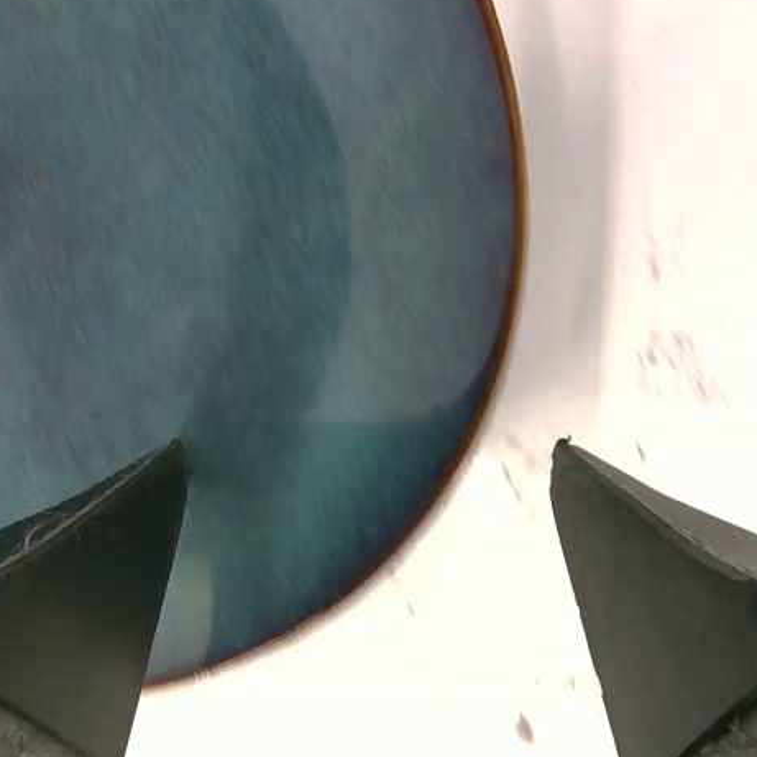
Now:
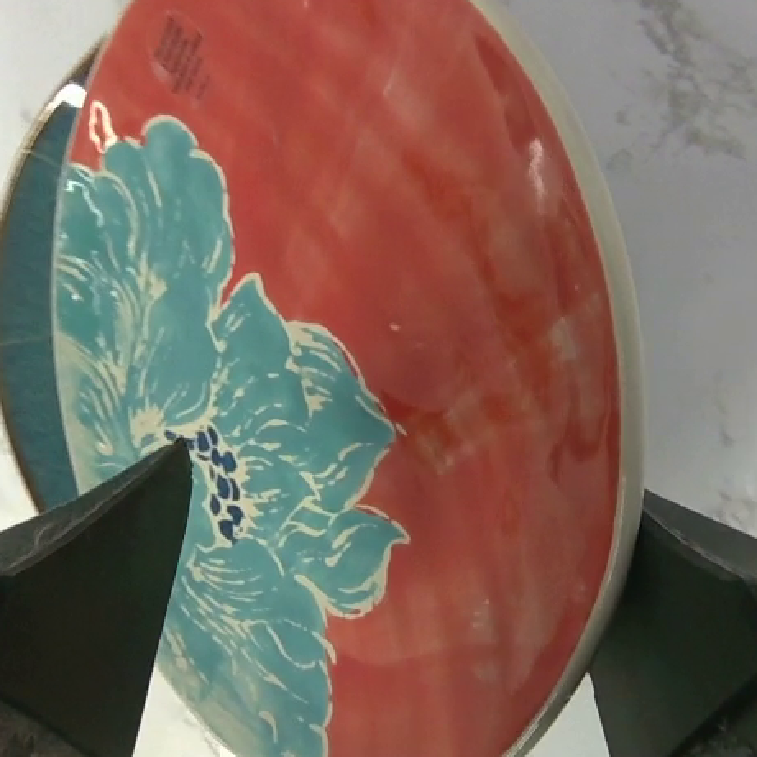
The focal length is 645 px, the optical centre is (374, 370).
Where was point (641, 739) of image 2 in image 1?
on the gripper
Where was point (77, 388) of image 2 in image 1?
out of view
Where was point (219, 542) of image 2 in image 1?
hidden
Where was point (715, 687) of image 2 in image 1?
on the gripper
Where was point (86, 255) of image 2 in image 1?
out of view
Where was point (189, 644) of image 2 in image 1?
hidden
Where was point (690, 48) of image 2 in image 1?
out of view
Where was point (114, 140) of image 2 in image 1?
out of view
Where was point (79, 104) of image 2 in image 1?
out of view
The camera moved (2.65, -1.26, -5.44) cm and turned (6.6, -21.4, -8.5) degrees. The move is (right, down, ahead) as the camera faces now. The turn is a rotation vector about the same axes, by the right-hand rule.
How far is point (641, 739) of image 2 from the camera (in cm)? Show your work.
In image 1: it moves with the camera, so can't triangulate
Estimated depth ≈ 9.7 cm
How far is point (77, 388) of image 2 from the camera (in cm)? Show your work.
In image 1: out of view, so can't triangulate
Estimated depth ≈ 23.3 cm
